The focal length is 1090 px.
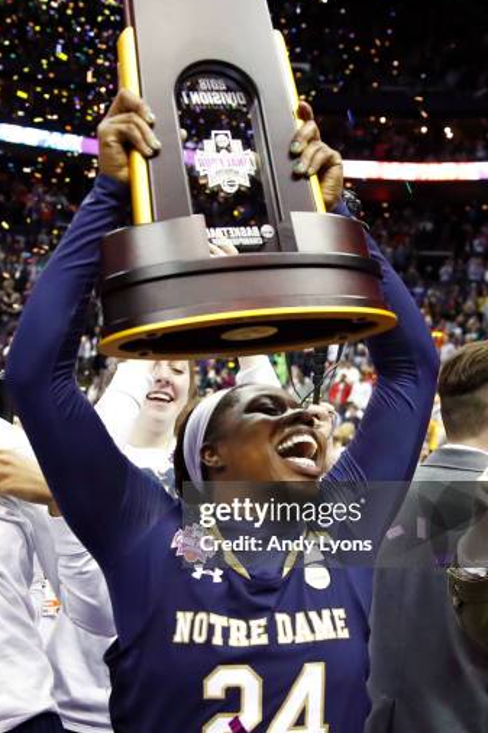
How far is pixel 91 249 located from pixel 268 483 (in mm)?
489

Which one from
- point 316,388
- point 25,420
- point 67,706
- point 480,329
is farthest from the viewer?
point 480,329

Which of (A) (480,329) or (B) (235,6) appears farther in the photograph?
(A) (480,329)

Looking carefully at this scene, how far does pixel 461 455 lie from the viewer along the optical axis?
2.33 m

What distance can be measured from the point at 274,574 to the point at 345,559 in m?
0.13

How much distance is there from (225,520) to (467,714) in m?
0.78

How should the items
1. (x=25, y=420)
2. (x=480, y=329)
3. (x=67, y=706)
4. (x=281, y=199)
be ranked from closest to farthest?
(x=281, y=199)
(x=25, y=420)
(x=67, y=706)
(x=480, y=329)

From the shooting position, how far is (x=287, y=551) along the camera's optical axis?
5.57 feet

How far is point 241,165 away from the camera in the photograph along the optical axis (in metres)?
1.33

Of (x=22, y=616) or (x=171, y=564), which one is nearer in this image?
(x=171, y=564)

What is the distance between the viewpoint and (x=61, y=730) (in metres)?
2.25

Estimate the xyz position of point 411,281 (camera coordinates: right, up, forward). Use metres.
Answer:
(3.27, 1.65, 21.25)

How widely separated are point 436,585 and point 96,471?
91 centimetres

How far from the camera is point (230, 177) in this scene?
133cm

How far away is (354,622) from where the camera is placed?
5.52ft

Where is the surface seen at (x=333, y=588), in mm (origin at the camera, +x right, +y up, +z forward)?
(139, -345, 1688)

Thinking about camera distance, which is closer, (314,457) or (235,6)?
(235,6)

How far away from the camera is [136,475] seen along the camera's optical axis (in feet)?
5.50

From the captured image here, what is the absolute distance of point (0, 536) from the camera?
7.27ft

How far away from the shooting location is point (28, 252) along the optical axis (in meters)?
19.8

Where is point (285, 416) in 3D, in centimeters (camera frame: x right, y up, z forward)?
(7, -8, 178)

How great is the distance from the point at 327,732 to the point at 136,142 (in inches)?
35.2

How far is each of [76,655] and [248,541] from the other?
1.12m
